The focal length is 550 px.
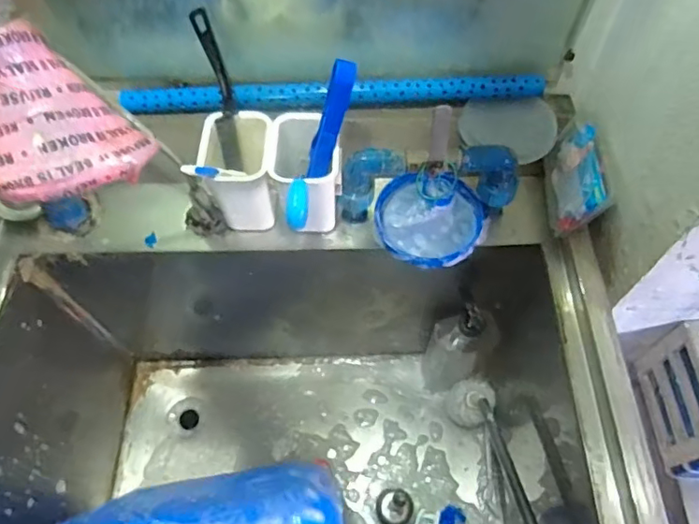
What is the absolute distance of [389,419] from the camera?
0.92 m

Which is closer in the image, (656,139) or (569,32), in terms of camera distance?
(656,139)

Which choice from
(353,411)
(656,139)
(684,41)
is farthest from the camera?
(353,411)

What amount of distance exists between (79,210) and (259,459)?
488 millimetres

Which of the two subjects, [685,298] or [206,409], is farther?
[206,409]

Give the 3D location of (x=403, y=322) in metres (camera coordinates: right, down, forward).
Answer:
(0.095, 0.105, 0.954)

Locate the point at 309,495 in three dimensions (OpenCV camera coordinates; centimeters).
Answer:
(-3.7, 22.0, 51.9)

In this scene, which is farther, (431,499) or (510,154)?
(431,499)

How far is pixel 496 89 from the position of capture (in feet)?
2.04

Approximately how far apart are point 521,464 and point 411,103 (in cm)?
62.3

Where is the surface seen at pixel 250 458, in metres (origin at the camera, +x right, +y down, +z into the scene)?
(-0.161, 0.321, 0.907)

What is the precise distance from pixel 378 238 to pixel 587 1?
0.33 metres

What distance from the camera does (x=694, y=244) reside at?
0.49 m

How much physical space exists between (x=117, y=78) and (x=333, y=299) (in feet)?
1.67

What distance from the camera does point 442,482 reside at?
2.831 ft

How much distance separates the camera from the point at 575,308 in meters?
0.59

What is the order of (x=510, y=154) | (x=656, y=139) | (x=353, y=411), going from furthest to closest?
(x=353, y=411) > (x=510, y=154) > (x=656, y=139)

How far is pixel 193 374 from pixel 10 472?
35.5 cm

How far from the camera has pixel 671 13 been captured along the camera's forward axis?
0.47m

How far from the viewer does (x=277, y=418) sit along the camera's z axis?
3.053 ft

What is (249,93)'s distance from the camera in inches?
24.85

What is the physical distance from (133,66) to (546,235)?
51.3cm

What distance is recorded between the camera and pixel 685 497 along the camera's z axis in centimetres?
70.0
